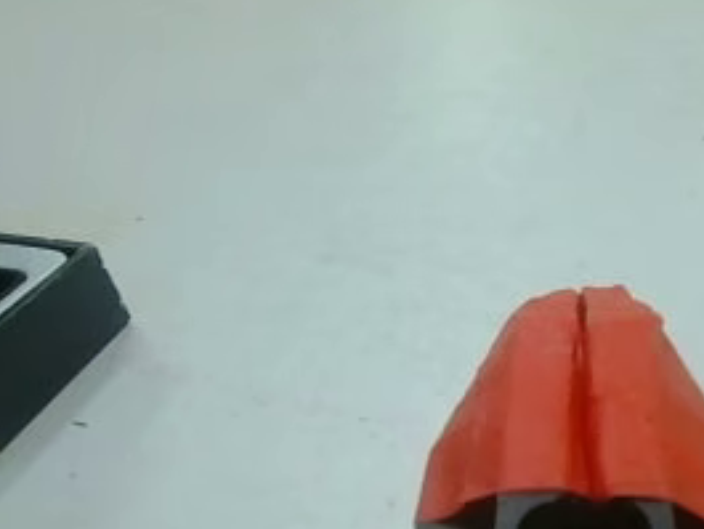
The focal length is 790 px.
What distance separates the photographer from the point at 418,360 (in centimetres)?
17.6

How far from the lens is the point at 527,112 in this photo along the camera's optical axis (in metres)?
0.28

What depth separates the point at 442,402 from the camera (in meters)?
0.16

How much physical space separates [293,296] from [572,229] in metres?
0.07

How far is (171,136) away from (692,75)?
0.608ft

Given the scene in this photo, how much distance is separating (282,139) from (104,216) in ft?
0.20

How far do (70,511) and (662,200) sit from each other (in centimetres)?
16.2

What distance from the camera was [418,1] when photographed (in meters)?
0.40

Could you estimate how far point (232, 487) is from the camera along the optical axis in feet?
0.51

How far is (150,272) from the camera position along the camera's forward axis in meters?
0.23

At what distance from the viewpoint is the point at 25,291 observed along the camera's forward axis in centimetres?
18.5

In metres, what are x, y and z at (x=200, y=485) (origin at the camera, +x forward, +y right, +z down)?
(0.157, -0.028, 0.041)

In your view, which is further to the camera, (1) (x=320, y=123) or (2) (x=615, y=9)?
(2) (x=615, y=9)

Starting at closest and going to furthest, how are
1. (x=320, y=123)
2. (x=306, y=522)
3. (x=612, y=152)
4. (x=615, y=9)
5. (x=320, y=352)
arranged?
(x=306, y=522), (x=320, y=352), (x=612, y=152), (x=320, y=123), (x=615, y=9)

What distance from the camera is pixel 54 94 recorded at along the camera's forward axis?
1.144ft

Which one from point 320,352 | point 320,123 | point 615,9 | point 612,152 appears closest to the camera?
point 320,352

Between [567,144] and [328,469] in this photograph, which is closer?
[328,469]

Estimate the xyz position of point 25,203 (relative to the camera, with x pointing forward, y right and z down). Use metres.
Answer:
(0.270, -0.091, -0.016)

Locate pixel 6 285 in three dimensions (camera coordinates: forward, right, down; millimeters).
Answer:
(189, -68, 6)

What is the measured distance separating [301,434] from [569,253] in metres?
0.08

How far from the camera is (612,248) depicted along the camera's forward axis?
0.20 meters

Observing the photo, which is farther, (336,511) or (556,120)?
(556,120)

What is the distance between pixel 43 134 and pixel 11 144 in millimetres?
10
